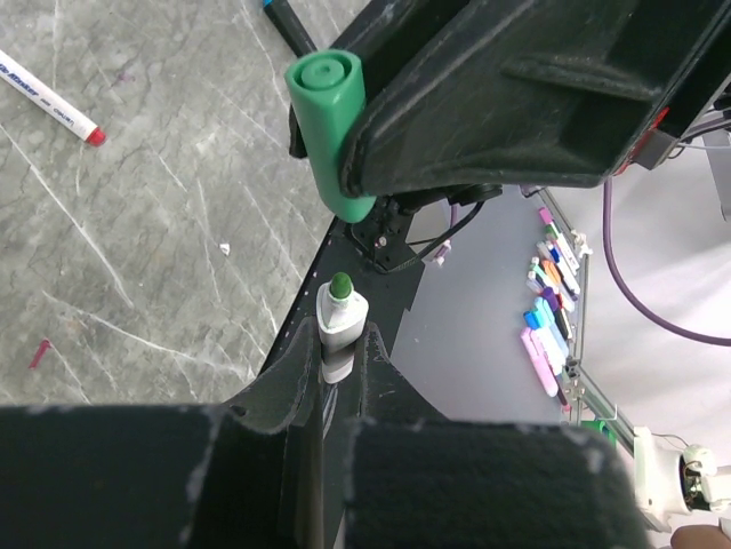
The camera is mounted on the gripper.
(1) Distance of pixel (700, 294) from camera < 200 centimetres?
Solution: yes
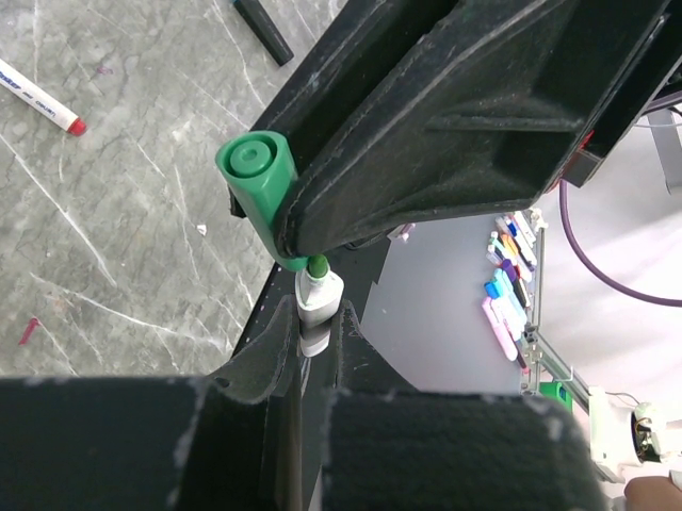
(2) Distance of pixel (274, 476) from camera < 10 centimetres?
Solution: yes
